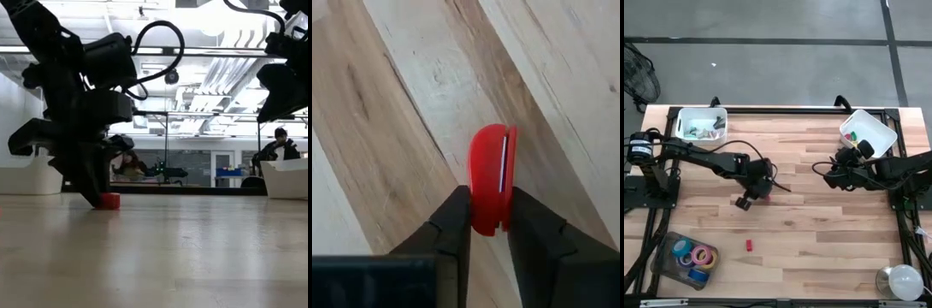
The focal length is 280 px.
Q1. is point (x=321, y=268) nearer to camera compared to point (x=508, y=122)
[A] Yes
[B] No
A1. [A]

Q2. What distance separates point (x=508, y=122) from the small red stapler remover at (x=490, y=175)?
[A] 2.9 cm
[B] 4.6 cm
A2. [A]

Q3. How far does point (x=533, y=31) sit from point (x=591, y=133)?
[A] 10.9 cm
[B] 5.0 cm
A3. [B]

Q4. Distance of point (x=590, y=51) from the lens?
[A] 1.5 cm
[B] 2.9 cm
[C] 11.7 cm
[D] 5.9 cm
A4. [C]

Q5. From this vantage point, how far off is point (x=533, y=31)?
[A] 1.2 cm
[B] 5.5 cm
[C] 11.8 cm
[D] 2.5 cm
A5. [C]

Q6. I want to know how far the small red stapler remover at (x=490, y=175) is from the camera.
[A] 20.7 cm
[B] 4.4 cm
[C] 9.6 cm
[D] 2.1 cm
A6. [C]

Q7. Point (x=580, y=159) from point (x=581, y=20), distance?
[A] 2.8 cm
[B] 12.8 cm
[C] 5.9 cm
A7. [C]

